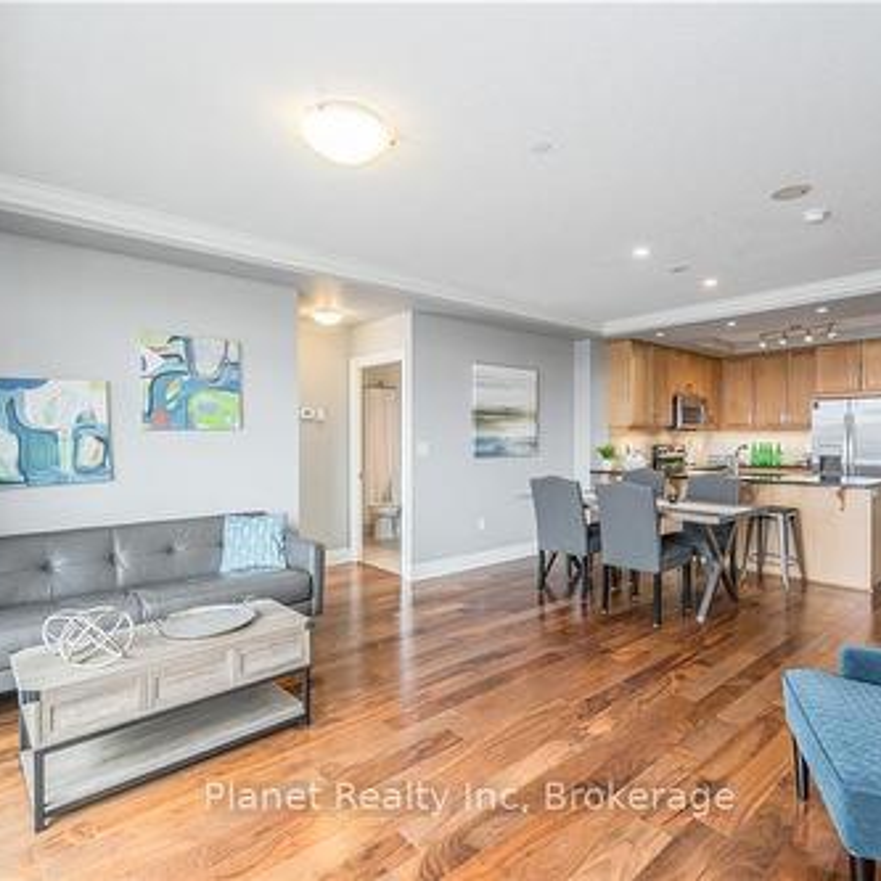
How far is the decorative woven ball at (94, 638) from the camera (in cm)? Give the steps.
Endpoints: (41, 641), (135, 630)
Actual size: about 37.7 cm
Size in pixels = sqrt((135 - 41)^2 + (641 - 630)^2) = 95 px
Focal length: about 570 px
Distance from the camera = focal length * actual size / size in pixels = 570 * 37.7 / 95 = 226.2 cm
